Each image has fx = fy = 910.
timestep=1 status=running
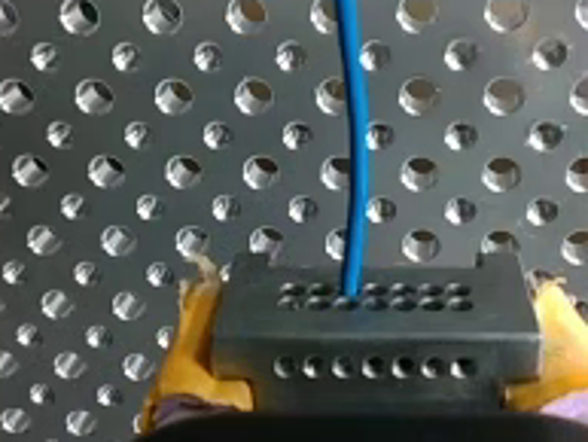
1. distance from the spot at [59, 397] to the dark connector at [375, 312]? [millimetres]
I'd say 180 mm.
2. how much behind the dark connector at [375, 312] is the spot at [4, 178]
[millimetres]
The gap is 127 mm.
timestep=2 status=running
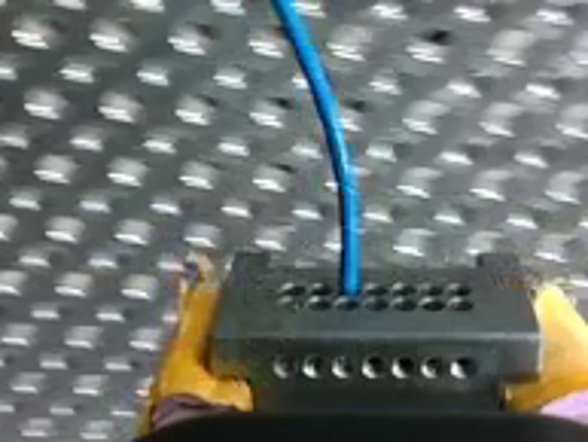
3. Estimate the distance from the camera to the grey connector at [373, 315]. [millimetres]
Depth: 116 mm.
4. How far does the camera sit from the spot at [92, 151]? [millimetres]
270 mm from the camera.
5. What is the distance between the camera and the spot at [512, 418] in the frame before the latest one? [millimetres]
The depth is 83 mm.
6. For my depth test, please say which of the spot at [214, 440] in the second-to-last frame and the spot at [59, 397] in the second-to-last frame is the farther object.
The spot at [59, 397] in the second-to-last frame sits farther back.
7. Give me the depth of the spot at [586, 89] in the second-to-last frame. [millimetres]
Close to 210 mm.
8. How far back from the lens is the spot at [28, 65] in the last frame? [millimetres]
Close to 258 mm.
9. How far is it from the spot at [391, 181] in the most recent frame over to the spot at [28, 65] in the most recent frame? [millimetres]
About 106 mm apart.
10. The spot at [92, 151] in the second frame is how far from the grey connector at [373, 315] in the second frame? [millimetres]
roughly 172 mm
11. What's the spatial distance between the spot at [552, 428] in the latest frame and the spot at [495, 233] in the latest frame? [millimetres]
Around 195 mm.
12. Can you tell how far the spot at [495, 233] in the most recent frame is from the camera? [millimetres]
The spot at [495, 233] in the most recent frame sits about 275 mm away.
